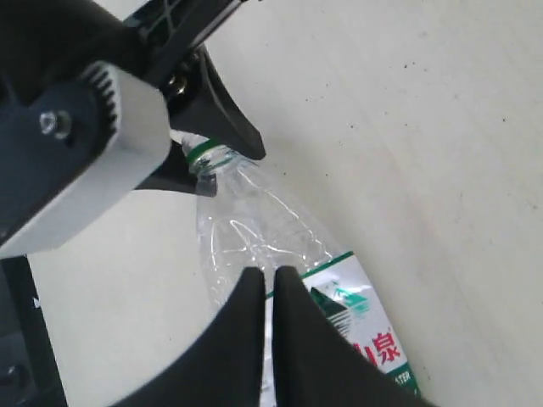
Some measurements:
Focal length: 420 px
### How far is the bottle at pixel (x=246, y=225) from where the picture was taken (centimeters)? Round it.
25 cm

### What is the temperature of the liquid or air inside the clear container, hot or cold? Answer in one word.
Unknown

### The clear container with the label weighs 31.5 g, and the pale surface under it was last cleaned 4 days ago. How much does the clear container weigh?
31.5 g

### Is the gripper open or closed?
The gripper is closed around the top of the object it is holding.

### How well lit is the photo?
The scene is brightly and evenly lit, with the pale surface clearly visible.

